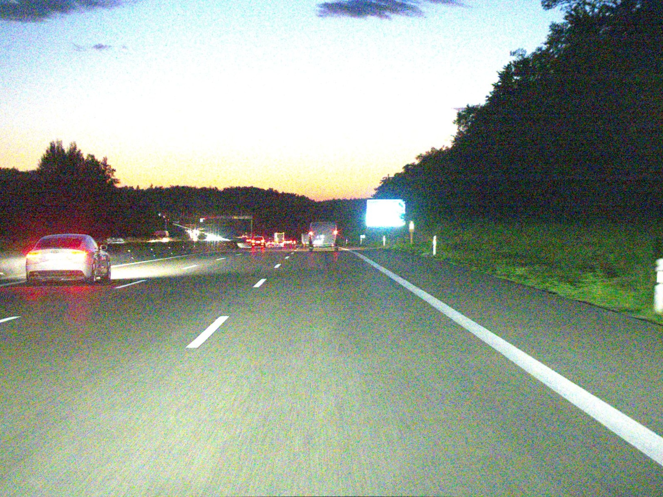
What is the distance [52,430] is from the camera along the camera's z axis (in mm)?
10530

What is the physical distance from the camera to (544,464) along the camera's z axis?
9.20 meters

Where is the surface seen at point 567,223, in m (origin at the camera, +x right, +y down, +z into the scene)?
(10.41, -1.09, 62.53)

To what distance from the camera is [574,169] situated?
237 ft

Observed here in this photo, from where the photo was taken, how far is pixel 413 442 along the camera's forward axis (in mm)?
10072

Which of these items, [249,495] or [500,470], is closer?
[249,495]

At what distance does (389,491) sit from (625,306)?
1983 cm

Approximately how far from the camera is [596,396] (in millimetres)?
12993

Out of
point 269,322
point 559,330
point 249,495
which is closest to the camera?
point 249,495

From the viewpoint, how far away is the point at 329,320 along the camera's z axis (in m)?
22.8

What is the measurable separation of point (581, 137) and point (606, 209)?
38.3 feet

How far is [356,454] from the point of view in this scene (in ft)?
31.4

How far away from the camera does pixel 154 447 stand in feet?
32.3

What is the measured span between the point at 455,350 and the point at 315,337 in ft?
8.62

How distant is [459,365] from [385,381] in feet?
6.38

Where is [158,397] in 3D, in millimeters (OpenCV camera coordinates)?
(-1533, 1312, 12567)

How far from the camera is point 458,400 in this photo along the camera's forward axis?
12.5 metres

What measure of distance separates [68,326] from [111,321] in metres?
1.00

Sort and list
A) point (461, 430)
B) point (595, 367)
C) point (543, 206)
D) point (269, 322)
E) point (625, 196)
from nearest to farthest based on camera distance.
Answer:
point (461, 430) → point (595, 367) → point (269, 322) → point (625, 196) → point (543, 206)

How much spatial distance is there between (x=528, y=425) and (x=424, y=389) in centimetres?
234

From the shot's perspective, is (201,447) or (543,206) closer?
(201,447)

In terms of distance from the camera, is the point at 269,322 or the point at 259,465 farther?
the point at 269,322

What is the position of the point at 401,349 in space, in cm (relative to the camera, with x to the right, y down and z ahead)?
(87, 124, 1765)
